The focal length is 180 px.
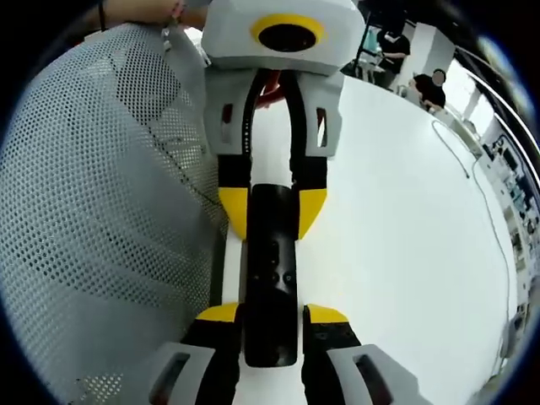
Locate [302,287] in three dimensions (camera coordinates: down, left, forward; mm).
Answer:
(57, -26, 137)

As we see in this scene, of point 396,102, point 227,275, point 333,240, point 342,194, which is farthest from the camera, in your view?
point 396,102

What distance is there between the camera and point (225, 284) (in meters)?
0.134

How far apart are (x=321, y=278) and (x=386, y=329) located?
0.088 m

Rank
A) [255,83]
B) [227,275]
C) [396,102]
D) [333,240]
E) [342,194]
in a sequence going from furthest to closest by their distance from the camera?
[396,102] → [342,194] → [333,240] → [227,275] → [255,83]

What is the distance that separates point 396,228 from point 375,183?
0.212 ft

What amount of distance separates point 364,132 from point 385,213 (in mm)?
173

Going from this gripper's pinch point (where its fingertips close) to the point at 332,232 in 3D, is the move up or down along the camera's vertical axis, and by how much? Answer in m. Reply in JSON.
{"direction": "up", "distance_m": 0.042}

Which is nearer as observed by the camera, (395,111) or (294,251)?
(294,251)

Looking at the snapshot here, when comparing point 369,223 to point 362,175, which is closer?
point 369,223

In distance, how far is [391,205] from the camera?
18.5 cm

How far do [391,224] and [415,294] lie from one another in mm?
87

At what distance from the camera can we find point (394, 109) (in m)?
0.372

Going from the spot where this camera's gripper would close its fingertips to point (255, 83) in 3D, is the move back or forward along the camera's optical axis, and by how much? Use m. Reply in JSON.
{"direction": "back", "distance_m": 0.038}

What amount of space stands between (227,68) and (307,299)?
0.176 meters

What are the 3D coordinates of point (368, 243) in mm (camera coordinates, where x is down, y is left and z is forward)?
(25, -98, 159)

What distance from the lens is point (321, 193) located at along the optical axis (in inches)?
5.18

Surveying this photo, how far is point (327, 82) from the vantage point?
0.085 m

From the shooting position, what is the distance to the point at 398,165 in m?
0.226

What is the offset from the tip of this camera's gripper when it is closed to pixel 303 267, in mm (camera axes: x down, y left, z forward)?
(-13, -16, 17)

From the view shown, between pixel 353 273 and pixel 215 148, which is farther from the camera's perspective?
pixel 353 273

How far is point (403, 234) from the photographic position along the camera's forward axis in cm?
16.7

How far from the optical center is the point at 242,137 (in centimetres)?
11.2

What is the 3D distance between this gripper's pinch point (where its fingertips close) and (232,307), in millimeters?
45

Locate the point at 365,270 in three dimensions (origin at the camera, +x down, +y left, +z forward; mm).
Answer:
(49, -89, 146)

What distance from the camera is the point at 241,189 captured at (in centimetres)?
13.0

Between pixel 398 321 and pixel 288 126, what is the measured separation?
0.287 m
